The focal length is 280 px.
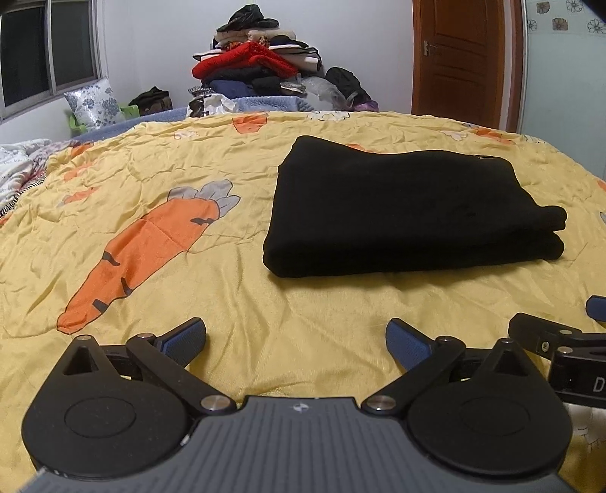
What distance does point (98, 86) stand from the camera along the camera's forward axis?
1.48 meters

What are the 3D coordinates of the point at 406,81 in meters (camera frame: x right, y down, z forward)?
(0.909, -1.488, 1.974)

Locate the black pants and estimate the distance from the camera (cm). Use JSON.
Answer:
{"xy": [401, 212], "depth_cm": 19.3}

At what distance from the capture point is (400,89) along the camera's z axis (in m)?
2.02

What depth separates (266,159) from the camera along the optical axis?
37.7cm

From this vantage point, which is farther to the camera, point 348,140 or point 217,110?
point 217,110

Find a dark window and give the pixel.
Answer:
(41, 57)

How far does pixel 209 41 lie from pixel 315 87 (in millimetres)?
1169

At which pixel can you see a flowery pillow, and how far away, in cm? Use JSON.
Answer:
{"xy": [92, 102], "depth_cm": 146.2}

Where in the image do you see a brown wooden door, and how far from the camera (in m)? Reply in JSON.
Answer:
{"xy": [461, 57], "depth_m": 1.674}

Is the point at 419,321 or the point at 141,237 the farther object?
the point at 141,237

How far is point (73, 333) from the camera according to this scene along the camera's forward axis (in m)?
0.15

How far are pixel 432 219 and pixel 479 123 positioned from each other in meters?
2.62

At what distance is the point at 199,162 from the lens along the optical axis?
1.276 ft

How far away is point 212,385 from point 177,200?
0.23 meters

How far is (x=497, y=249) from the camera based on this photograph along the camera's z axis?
0.18 m

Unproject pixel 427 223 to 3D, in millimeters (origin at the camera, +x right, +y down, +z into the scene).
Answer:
(88, -22, 181)

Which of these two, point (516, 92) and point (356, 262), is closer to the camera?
point (356, 262)

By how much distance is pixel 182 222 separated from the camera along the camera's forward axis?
25.5 cm

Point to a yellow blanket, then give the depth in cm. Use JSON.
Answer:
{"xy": [322, 303], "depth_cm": 16.9}

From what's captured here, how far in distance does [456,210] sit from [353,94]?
205.5 cm

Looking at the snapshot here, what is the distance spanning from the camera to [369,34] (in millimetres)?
1774
